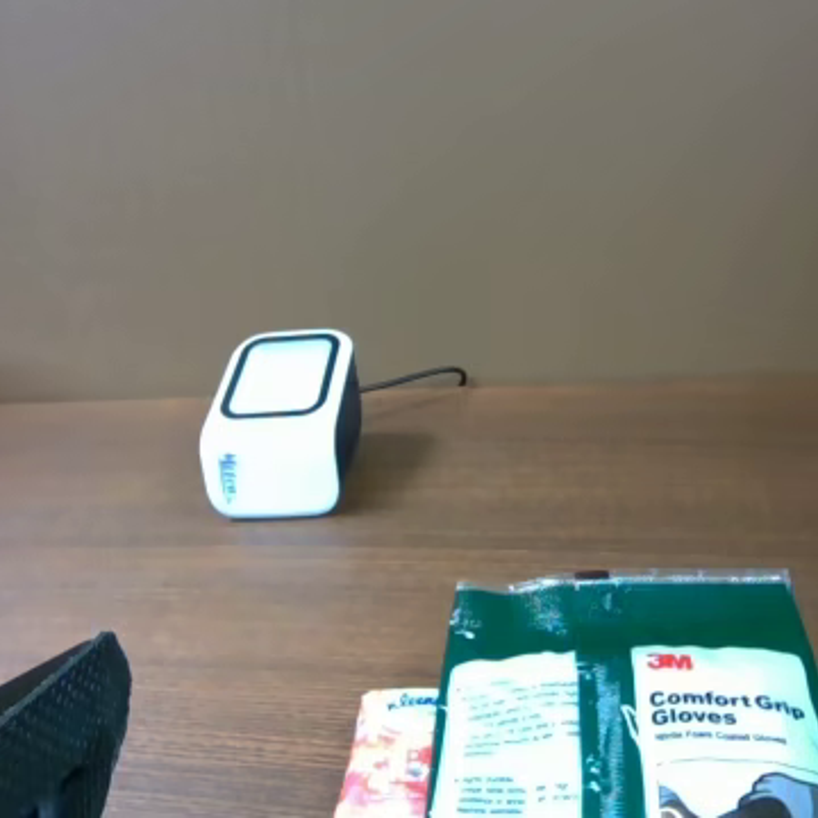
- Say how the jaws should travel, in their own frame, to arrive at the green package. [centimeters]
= 5.0 right, then 12.4 down, then 11.2 forward
